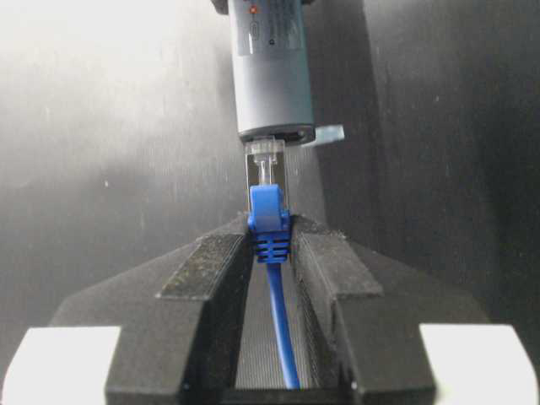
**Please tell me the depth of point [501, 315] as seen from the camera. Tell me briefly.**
Point [501, 315] appears at a camera distance of 202 mm.

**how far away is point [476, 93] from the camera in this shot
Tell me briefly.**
The image puts point [476, 93] at a depth of 213 mm.

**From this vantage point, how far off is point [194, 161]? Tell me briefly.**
Measured from the camera, point [194, 161] is 229 mm away.

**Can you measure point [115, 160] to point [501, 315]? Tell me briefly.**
The distance from point [115, 160] to point [501, 315] is 166 mm.

